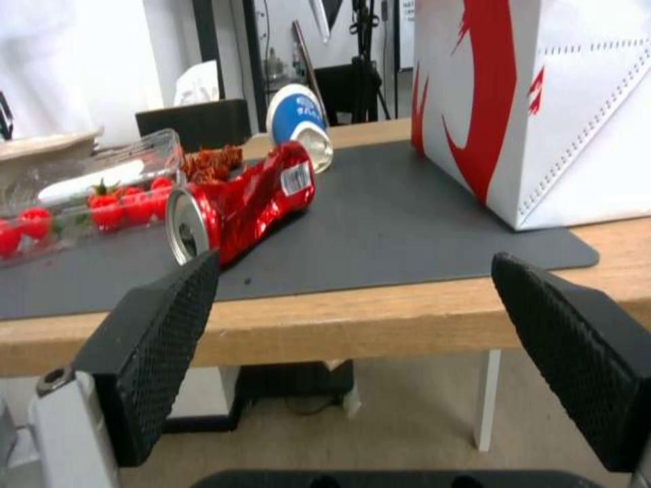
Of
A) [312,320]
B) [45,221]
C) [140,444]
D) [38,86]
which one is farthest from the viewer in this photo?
[38,86]

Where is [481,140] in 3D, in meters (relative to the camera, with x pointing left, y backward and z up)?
(-0.131, -0.275, 0.066)

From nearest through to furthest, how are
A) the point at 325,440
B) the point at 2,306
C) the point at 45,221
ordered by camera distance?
the point at 2,306 < the point at 45,221 < the point at 325,440

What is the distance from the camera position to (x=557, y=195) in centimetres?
23.7

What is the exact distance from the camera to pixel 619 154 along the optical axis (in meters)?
0.231

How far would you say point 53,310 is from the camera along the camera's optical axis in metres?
0.245

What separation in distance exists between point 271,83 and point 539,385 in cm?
161.4

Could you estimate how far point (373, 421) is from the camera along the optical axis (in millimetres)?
1133

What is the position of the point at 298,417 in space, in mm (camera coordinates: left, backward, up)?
(102, -1178, -464)

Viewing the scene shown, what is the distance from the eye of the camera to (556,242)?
0.228 metres

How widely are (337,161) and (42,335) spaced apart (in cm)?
38.4

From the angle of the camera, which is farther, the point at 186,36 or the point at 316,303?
the point at 186,36

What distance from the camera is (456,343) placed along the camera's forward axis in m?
0.189

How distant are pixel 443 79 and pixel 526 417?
1.082 m

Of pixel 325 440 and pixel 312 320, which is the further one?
pixel 325 440

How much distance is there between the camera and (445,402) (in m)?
1.164

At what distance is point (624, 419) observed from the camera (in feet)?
0.227

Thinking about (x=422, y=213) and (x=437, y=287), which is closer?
(x=437, y=287)

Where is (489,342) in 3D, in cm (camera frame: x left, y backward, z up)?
(-9.3, -18.5, -4.1)

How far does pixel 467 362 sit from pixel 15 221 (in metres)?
1.357

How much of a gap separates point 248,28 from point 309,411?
1.133 meters

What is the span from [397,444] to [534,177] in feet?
3.216

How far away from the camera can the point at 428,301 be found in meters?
0.196
